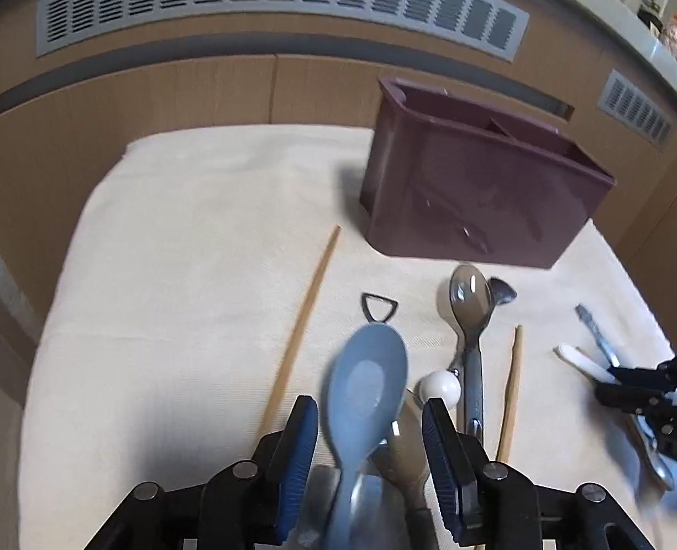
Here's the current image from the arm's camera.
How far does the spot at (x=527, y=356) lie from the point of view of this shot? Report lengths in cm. 19.1 centimeters
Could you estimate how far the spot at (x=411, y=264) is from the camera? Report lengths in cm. 23.4 centimeters
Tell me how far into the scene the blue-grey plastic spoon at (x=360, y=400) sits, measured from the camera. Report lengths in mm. 145 millimeters
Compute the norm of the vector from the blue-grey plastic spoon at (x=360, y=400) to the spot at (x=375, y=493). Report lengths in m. 0.043 meters
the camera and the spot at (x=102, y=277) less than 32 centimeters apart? Yes
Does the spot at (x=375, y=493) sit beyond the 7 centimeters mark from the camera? Yes
